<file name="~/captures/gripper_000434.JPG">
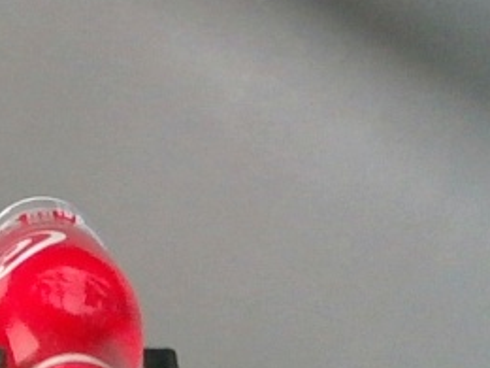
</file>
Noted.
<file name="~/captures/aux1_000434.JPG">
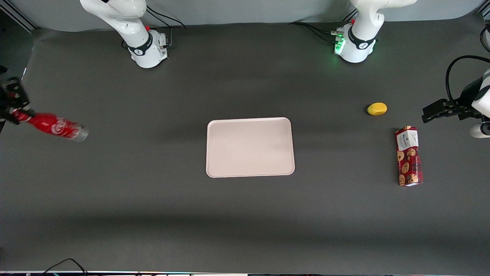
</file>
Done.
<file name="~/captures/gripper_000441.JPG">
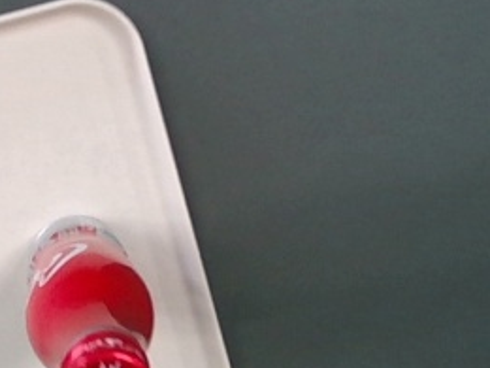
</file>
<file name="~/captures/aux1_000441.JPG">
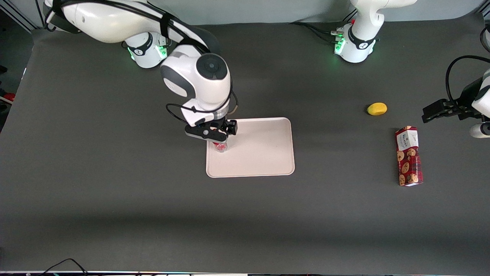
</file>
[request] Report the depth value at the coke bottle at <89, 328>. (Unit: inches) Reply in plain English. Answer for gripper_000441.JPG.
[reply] The range from the camera to the coke bottle at <89, 328> is 9.2 in.
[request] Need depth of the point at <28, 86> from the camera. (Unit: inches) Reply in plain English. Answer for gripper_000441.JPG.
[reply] Along the camera's viewing axis, the point at <28, 86> is 14.7 in out.
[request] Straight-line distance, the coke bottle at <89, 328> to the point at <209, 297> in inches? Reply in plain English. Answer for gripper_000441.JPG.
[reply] The segment joining the coke bottle at <89, 328> and the point at <209, 297> has a length of 7.3 in.
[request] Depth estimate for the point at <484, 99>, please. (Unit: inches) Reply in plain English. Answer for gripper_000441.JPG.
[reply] Along the camera's viewing axis, the point at <484, 99> is 18.0 in out.
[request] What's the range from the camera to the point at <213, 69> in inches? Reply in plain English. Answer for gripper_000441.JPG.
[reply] The camera sees the point at <213, 69> at a depth of 15.9 in.
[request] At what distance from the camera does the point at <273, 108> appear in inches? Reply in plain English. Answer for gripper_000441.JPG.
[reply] The camera sees the point at <273, 108> at a depth of 16.4 in.
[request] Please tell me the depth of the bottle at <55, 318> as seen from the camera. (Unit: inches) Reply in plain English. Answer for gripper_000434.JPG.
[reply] Measured from the camera, the bottle at <55, 318> is 7.1 in away.
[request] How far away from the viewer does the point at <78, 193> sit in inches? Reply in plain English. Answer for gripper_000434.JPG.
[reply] The point at <78, 193> lies at roughly 26.4 in from the camera.
